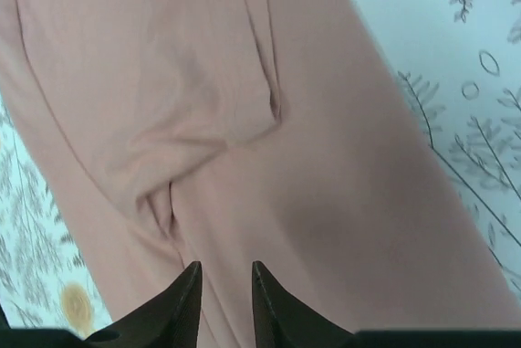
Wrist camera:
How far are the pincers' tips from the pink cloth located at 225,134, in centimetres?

9.0

